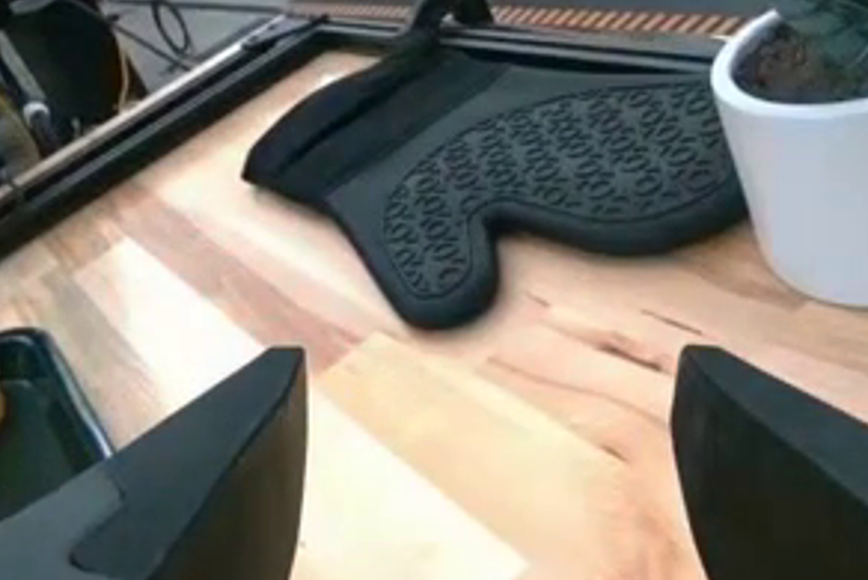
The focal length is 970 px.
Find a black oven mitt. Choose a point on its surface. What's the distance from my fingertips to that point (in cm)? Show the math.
Where the fingertips would meet: pixel (494, 392), depth ≈ 10.9 cm
Black oven mitt: pixel (456, 147), depth ≈ 50.1 cm
Forward = object depth − fingertip depth = 50.1 − 10.9 = 39.2 cm
Right of the fingertips ≈ 1.8 cm
Down from the fingertips ≈ -6.0 cm
Distance = √(forward² + right² + down²) = √(39.2² + 1.8² + (-6.0)²) = 39.7 cm
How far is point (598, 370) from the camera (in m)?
0.34
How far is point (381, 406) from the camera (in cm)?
37.4
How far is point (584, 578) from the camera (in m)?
0.27
